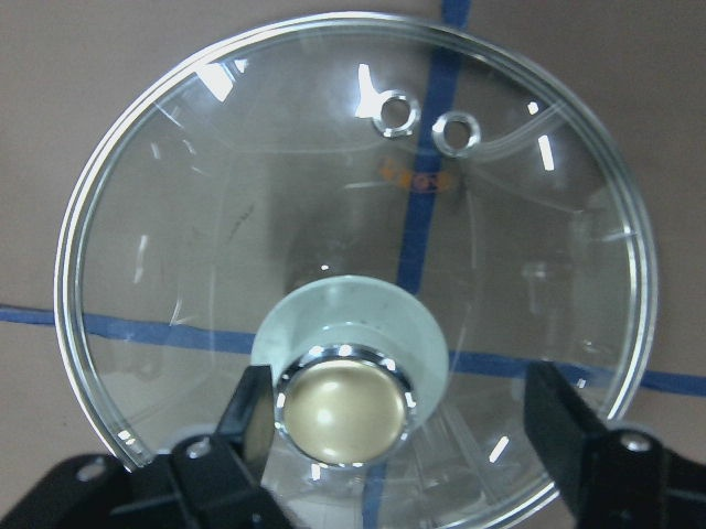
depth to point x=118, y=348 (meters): 0.222
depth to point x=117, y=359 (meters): 0.224
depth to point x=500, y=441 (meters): 0.235
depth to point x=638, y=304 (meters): 0.212
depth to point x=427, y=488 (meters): 0.245
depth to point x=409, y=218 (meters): 0.202
